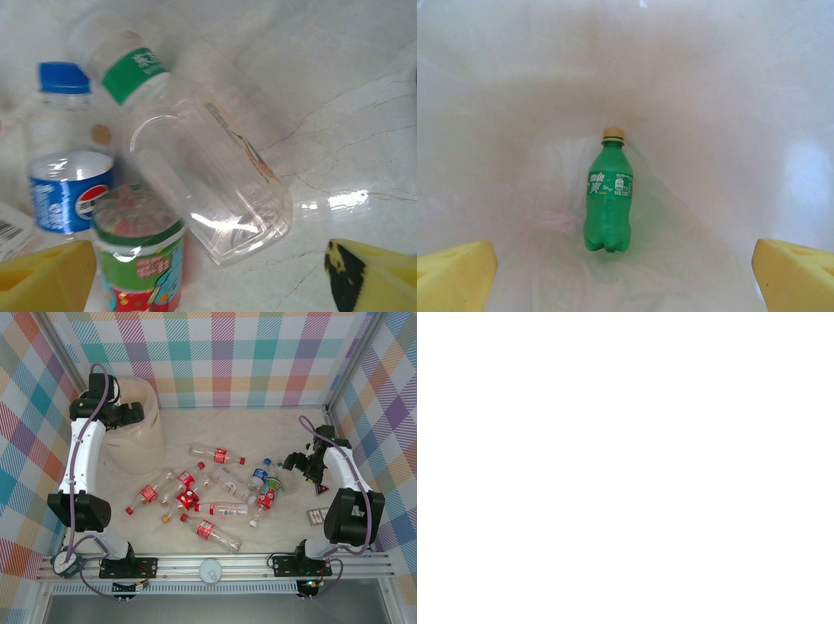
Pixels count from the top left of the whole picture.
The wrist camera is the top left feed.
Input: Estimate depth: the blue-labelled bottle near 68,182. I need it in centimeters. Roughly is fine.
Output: 17 cm.
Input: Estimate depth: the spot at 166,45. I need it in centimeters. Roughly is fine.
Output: 18 cm.
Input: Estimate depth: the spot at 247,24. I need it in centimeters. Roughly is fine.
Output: 16 cm.
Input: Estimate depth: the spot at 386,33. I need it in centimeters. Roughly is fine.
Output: 14 cm.
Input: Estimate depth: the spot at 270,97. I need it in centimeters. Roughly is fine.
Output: 17 cm.
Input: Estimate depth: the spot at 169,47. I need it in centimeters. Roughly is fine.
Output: 18 cm.
